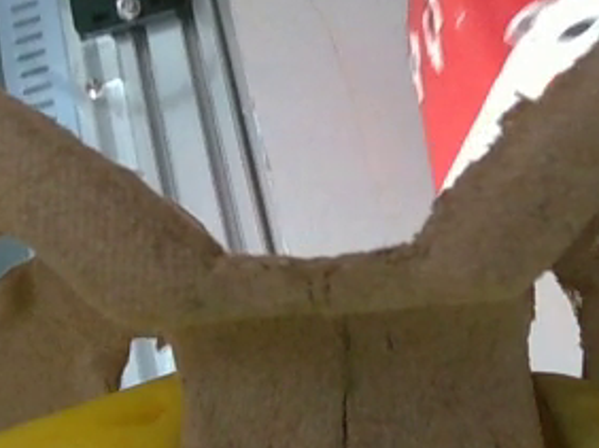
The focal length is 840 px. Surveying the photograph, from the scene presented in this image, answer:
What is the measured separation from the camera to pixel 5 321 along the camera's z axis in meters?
0.093

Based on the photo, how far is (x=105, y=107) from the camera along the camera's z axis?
1.596 ft

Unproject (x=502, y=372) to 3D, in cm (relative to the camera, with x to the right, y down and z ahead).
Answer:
(1.5, 1.1, 6.3)

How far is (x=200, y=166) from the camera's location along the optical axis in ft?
1.548

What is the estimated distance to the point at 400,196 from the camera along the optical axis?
0.448m

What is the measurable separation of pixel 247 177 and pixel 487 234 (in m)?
0.411

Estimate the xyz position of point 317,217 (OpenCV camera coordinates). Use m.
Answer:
(0.010, -0.004, 0.455)

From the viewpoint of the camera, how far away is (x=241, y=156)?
0.468 meters

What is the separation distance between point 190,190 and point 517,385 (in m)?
0.416

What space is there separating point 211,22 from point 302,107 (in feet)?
0.253

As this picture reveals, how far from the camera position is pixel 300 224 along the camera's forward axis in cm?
45.6

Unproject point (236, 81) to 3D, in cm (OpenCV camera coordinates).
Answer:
(-3.5, -8.2, 47.5)

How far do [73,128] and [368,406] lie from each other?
454 millimetres

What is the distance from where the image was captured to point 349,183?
1.490ft

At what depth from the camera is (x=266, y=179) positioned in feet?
1.521

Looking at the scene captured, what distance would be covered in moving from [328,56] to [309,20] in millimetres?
25

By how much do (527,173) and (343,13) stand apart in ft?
1.405

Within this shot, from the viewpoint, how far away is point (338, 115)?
460 millimetres
